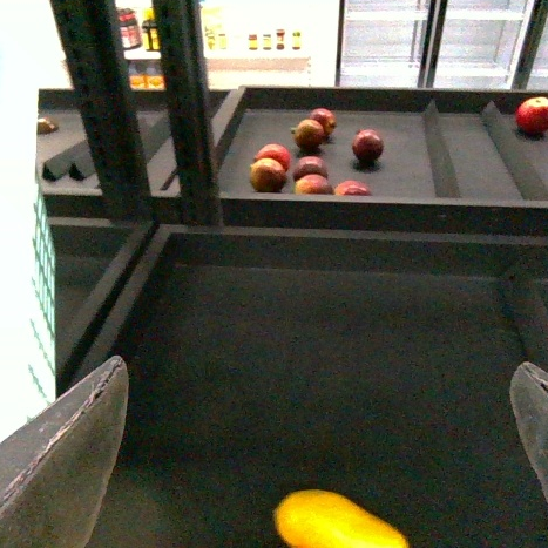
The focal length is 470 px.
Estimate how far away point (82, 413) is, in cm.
7.9
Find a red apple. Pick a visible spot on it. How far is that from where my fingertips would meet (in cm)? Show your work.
Where the fingertips would meet: pixel (317, 377), depth ≈ 10.0 cm
Red apple: pixel (274, 181), depth ≈ 92.3 cm
Ahead = object depth - fingertip depth = 92.3 - 10.0 = 82.3 cm
Right of the fingertips ≈ -2.2 cm
Down from the fingertips ≈ -20.2 cm
Distance = √(ahead² + right² + down²) = √(82.3² + (-2.2)² + (-20.2)²) = 84.8 cm
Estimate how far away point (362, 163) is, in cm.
100.9
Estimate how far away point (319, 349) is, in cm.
66.6
